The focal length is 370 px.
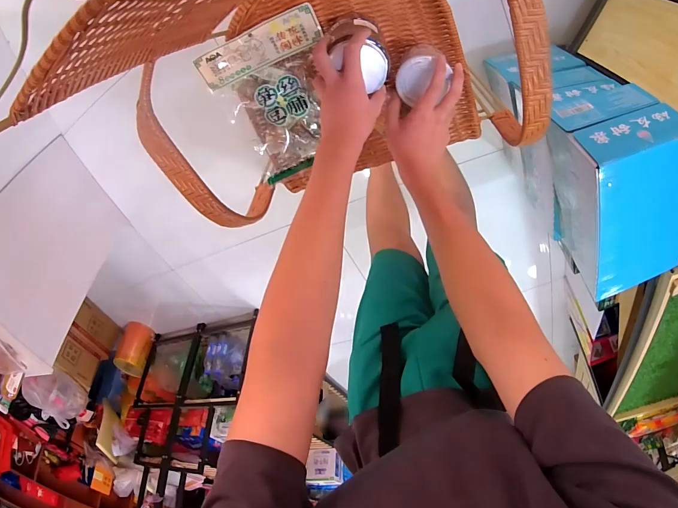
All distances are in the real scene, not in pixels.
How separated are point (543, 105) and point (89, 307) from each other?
2362 millimetres

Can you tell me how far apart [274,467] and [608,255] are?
653 mm

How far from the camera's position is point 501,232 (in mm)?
1587

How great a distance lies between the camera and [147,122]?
411 millimetres

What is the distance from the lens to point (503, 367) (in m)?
0.314

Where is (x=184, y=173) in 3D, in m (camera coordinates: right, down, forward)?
(-0.223, -0.113, 0.488)

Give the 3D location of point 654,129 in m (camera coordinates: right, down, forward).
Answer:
(0.514, -0.199, 0.412)

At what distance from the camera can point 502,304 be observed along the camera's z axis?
34.4 cm

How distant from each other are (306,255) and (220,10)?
347 mm

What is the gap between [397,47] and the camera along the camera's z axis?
1.814 feet

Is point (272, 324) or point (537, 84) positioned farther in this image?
point (537, 84)

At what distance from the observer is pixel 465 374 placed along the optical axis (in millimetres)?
488

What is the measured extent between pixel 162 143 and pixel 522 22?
0.474 m

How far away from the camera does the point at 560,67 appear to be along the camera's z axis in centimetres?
72.9

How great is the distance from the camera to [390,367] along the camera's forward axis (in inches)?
22.55

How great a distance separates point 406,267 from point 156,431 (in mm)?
1569

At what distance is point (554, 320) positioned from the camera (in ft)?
6.054

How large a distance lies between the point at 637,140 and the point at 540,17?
287 mm

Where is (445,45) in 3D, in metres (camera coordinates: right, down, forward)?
(0.173, -0.346, 0.522)
